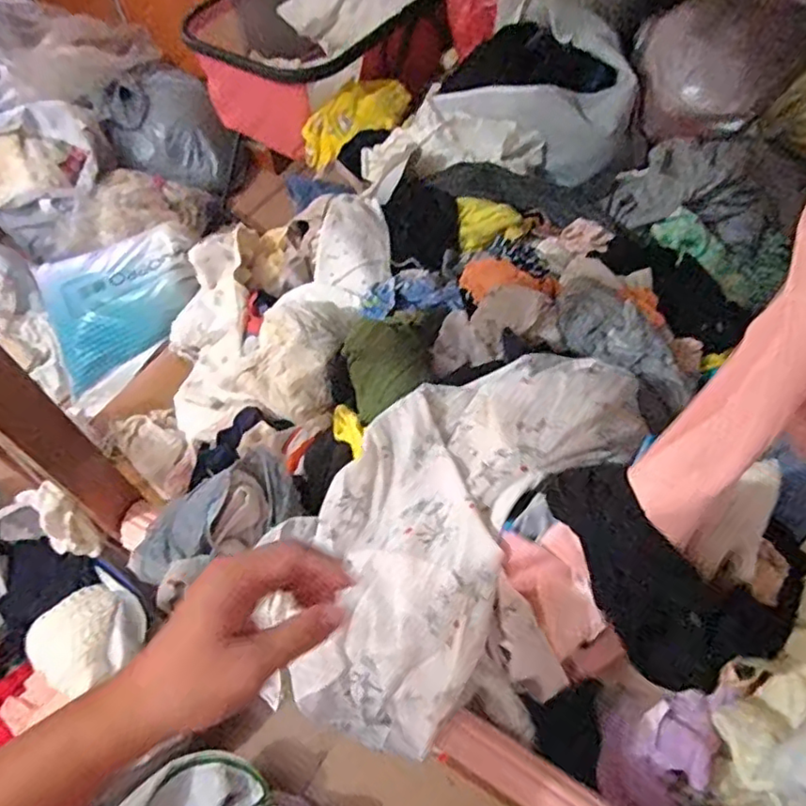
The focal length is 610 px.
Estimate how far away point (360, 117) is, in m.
1.523
